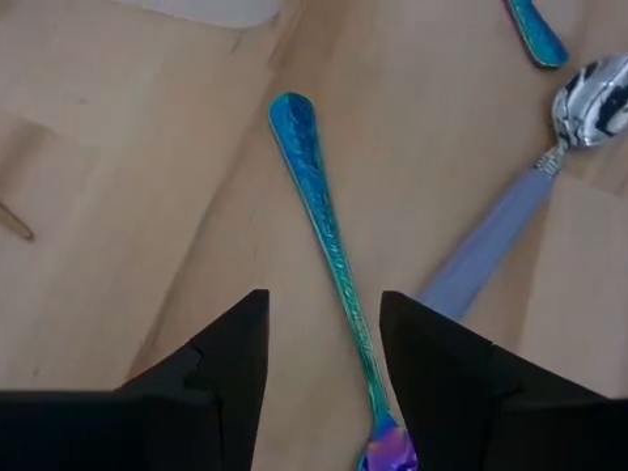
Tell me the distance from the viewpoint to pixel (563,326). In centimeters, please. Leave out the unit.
18
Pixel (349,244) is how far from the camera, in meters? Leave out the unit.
0.17
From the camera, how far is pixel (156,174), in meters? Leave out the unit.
0.17
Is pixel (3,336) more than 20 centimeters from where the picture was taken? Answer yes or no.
no
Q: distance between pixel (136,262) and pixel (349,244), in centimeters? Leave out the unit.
8
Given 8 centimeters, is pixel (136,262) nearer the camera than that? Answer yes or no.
no
